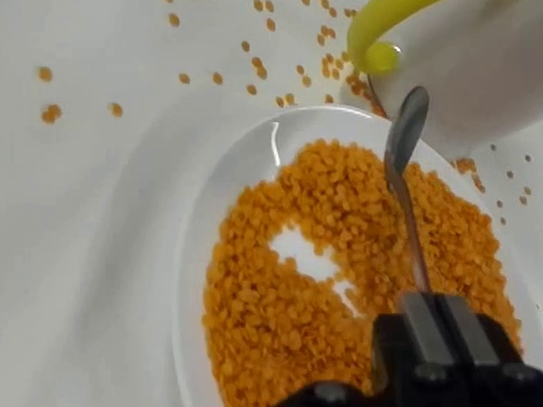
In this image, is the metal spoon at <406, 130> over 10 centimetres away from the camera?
yep

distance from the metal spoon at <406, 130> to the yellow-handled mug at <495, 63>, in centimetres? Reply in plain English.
The direct distance between the metal spoon at <406, 130> and the yellow-handled mug at <495, 63> works out to 6.5 centimetres.

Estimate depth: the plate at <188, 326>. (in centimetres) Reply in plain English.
The camera is separated from the plate at <188, 326> by 21.5 centimetres.

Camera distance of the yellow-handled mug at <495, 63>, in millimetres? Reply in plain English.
From the viewpoint of this photo, the yellow-handled mug at <495, 63> is 286 millimetres away.

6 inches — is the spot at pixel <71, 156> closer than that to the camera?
nope

